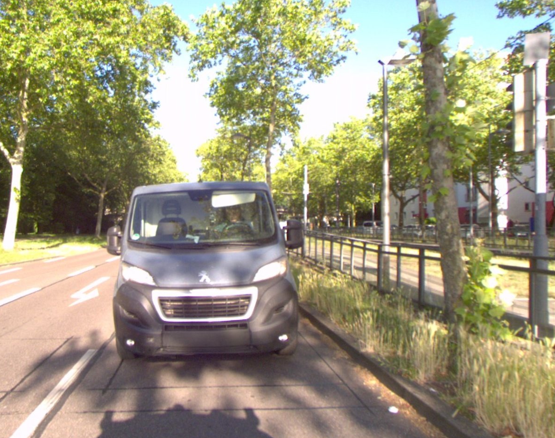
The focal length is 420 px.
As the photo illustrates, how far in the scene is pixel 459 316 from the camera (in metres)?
4.53

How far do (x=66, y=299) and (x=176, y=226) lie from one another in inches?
201

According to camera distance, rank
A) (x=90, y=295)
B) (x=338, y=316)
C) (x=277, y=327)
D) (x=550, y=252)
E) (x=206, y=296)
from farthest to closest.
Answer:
(x=90, y=295) → (x=338, y=316) → (x=550, y=252) → (x=277, y=327) → (x=206, y=296)

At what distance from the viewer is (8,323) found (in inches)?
272

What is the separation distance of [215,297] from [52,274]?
509 inches

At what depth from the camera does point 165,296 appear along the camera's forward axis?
4037 mm

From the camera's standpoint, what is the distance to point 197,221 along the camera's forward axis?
616 cm

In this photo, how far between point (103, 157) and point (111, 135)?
28.4 ft

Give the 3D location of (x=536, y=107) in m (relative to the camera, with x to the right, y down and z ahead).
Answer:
(3.24, -1.46, 6.57)

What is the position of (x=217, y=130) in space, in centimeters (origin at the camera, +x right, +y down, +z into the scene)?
(-420, -565, 2719)

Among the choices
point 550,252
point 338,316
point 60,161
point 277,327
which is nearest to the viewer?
point 277,327

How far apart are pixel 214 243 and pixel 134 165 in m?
36.5

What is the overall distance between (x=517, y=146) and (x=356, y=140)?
3693cm

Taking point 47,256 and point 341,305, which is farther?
point 47,256

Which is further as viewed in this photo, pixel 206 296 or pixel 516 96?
pixel 516 96

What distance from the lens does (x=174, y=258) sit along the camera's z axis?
179 inches

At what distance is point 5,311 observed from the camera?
7.82 m

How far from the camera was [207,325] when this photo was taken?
4.13 metres

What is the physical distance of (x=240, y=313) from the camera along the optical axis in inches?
163

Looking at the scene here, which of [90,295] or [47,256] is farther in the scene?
[47,256]

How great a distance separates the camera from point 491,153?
3189 centimetres

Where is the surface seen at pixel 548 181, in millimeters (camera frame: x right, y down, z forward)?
(3293, -468, 6366)

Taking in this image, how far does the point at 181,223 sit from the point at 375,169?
4124 centimetres
